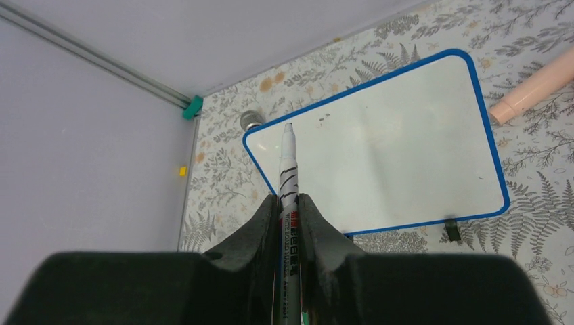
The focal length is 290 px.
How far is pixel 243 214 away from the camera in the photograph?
0.621 meters

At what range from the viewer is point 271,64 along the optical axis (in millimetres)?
706

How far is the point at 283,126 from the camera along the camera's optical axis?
391 mm

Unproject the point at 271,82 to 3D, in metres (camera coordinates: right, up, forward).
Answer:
(-0.044, 0.196, 0.691)

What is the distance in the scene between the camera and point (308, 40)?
0.627 meters

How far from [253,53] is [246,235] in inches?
25.53

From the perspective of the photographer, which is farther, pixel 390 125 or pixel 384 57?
pixel 384 57

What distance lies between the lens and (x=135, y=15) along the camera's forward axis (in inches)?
22.75

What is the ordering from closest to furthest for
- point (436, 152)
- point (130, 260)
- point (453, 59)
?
point (130, 260)
point (453, 59)
point (436, 152)

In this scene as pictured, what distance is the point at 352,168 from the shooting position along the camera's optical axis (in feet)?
1.277

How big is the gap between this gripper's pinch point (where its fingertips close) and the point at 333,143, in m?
0.242

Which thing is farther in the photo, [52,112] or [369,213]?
[52,112]

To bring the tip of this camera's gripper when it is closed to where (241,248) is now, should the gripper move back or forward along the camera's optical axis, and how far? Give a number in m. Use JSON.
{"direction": "back", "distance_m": 0.068}

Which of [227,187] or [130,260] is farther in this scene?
[227,187]

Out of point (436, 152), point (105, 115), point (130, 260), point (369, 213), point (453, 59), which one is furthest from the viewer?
point (105, 115)

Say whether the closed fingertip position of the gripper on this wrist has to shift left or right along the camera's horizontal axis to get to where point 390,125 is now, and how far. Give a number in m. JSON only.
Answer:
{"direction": "right", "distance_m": 0.119}

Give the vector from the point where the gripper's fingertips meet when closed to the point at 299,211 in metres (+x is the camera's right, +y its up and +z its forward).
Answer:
(0.005, -0.001, -0.024)

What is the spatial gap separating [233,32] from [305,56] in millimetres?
162

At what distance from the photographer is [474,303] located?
3.1 centimetres

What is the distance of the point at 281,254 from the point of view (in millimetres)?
115

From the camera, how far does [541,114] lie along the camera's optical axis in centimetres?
37.2

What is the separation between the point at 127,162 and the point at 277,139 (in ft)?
1.660

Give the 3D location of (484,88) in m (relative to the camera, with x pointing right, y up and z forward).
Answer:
(0.282, 0.112, 0.419)

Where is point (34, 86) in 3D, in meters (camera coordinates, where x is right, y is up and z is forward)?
(-0.522, 0.163, 0.593)

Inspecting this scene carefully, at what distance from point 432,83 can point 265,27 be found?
40.6 cm

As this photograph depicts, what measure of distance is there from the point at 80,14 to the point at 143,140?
30.7cm

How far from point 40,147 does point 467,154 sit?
75.2 centimetres
